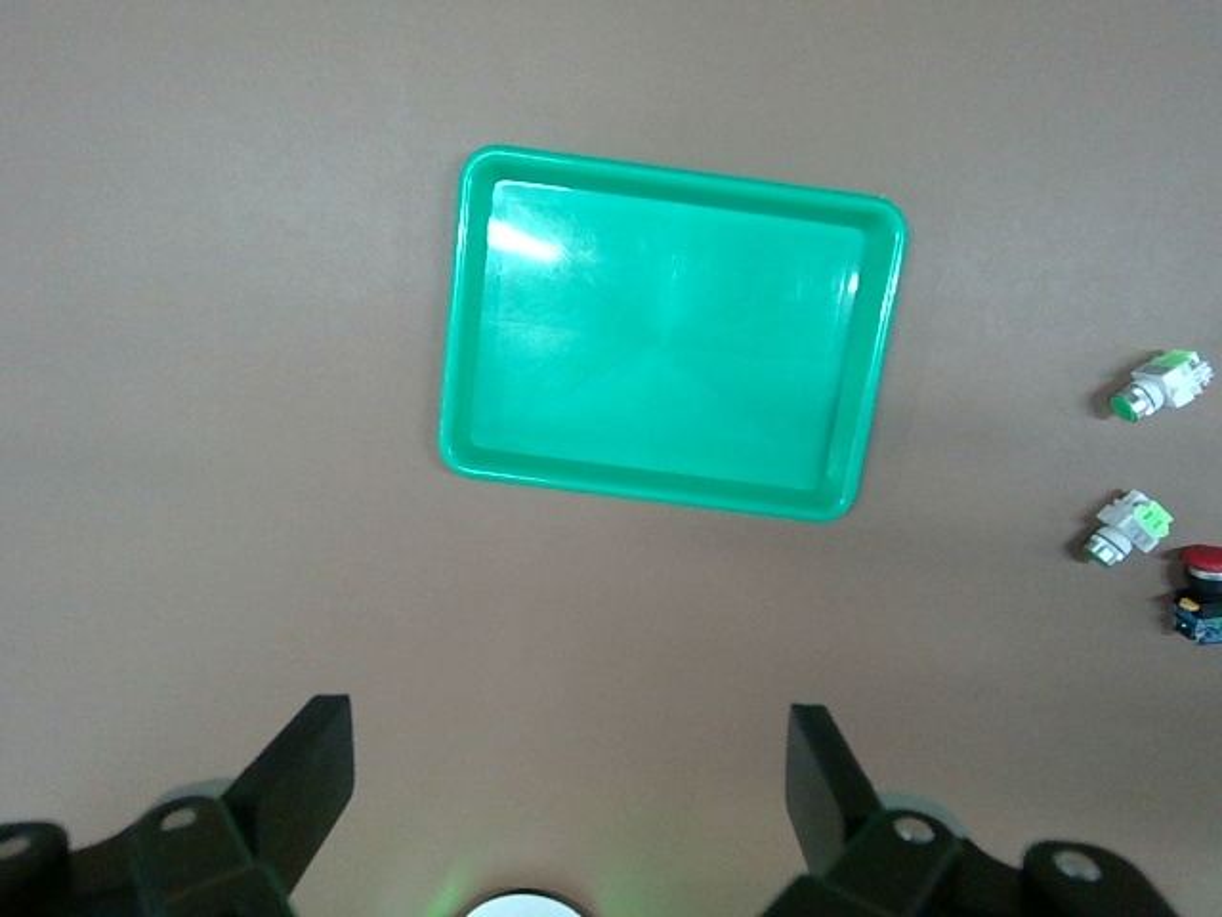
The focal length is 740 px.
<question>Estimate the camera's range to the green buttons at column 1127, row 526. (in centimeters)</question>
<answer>Roughly 59.8 centimeters.</answer>
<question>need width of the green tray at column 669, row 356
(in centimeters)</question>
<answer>Roughly 33.8 centimeters.</answer>
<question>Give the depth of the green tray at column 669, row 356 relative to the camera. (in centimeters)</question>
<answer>Roughly 59.5 centimeters.</answer>
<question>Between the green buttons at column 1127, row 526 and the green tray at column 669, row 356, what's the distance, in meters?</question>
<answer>Roughly 0.399 meters.</answer>
